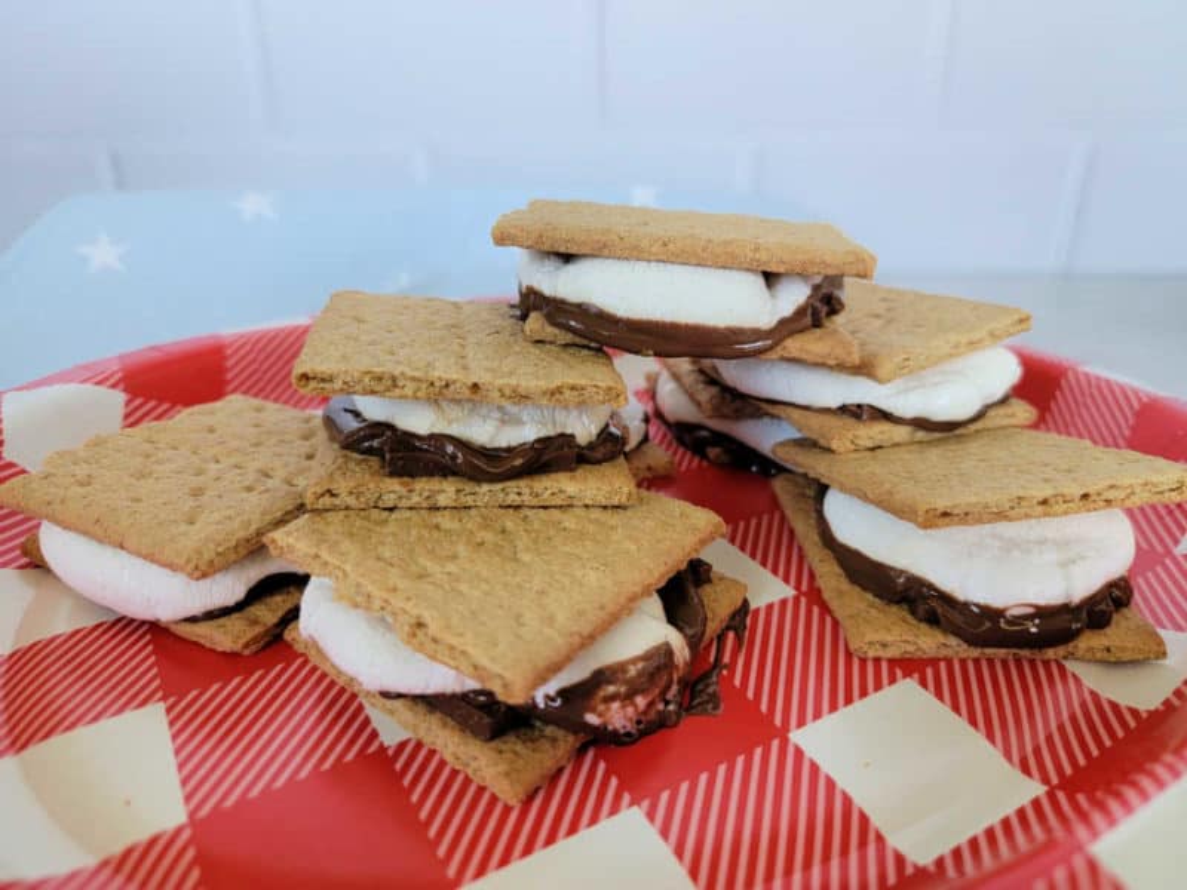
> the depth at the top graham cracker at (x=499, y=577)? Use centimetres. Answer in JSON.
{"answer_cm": 19.8}
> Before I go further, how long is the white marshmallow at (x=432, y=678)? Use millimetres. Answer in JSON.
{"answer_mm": 59}
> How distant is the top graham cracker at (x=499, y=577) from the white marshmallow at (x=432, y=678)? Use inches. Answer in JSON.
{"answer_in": 0.7}
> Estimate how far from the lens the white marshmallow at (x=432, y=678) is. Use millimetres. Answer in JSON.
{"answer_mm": 196}
